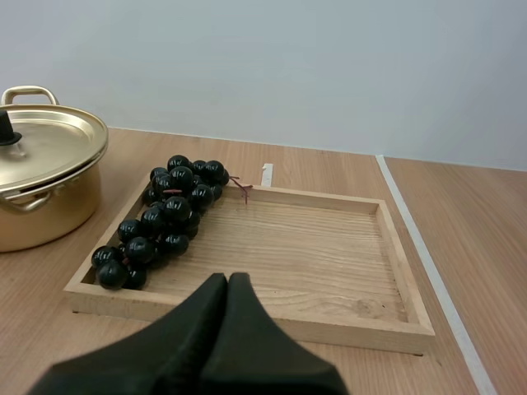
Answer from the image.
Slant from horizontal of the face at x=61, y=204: 75°
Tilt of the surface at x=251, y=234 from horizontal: 1°
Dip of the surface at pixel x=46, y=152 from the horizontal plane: 11°
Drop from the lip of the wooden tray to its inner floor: 16 millimetres
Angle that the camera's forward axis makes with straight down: 54°
